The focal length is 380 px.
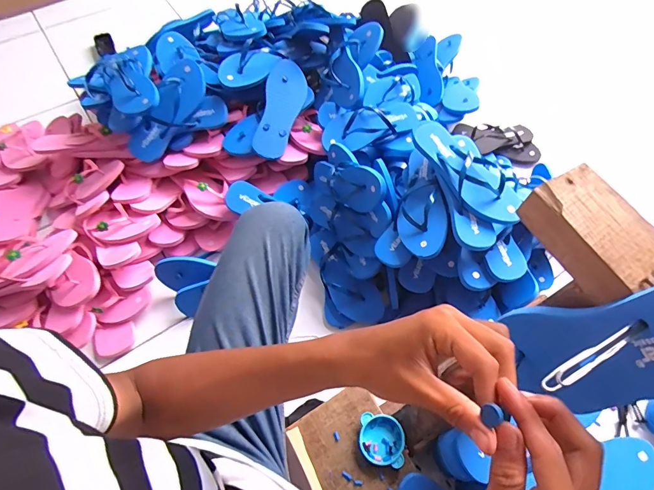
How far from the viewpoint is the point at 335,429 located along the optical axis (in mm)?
629

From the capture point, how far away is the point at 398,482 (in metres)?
0.58

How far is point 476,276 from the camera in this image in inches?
25.91

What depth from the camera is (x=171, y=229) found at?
860 mm

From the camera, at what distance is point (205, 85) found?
836mm

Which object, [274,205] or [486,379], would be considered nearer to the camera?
[486,379]

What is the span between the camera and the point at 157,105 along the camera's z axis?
784 mm

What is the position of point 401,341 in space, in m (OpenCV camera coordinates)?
(0.053, 0.067, 0.263)

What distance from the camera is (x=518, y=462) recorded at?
20.9 centimetres

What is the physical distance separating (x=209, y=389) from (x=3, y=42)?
4.637ft

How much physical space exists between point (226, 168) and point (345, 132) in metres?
0.28

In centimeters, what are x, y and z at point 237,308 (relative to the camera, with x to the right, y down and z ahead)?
(-11.3, 8.2, 50.8)

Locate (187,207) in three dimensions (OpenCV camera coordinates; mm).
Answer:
(-302, -83, 878)

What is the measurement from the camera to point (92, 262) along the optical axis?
2.652 feet

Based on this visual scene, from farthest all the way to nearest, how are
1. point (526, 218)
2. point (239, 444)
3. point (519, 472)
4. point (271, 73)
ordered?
point (271, 73), point (239, 444), point (526, 218), point (519, 472)

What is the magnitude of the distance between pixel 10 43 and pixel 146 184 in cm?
78.0

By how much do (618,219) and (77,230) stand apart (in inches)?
36.18

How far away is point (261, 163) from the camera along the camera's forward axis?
86.7 centimetres

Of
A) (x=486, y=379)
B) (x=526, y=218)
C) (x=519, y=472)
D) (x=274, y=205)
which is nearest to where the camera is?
(x=519, y=472)

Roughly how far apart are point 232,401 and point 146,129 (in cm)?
68.0

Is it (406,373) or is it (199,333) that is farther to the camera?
(199,333)

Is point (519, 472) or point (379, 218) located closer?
point (519, 472)

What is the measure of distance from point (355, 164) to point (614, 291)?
554mm
